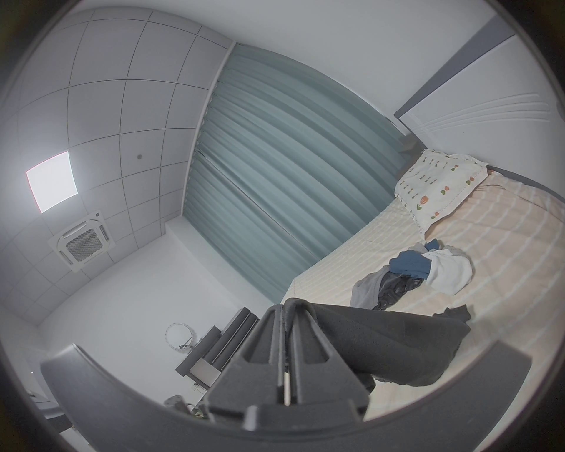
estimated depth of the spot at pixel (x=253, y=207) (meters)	2.1
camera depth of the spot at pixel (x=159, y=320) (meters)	2.0
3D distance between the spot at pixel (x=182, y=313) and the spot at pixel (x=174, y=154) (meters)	2.8
